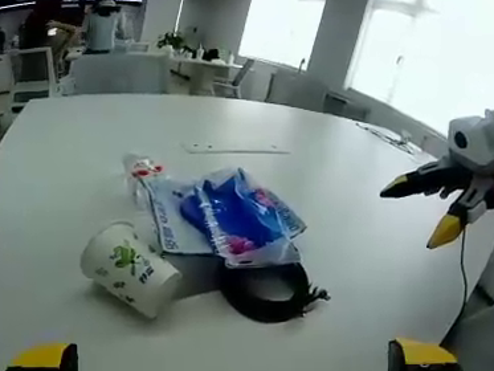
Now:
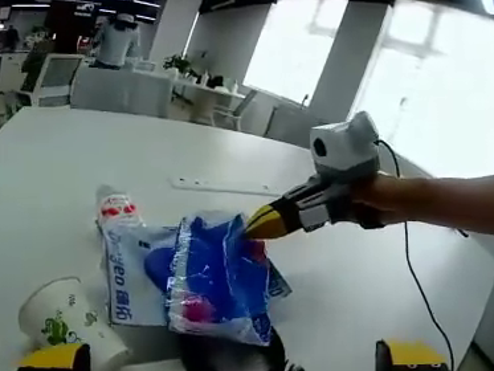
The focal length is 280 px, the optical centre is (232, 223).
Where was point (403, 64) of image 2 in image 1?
[396, 23]
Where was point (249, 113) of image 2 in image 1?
[248, 81]
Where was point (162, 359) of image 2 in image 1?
[203, 292]
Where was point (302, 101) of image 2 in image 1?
[299, 66]
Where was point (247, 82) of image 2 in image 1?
[242, 52]
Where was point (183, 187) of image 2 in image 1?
[198, 151]
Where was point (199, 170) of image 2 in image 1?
[210, 135]
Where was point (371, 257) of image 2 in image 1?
[377, 202]
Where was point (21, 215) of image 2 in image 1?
[55, 189]
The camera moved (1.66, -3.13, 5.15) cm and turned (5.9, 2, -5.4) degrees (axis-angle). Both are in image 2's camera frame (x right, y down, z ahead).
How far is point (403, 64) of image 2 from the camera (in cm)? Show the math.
In image 1: (396, 23)
Lens distortion: too large to triangulate
Estimated depth ≈ 212.4 cm
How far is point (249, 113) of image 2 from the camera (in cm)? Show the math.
In image 1: (248, 81)
Lens distortion: too large to triangulate
Estimated depth ≈ 418.5 cm
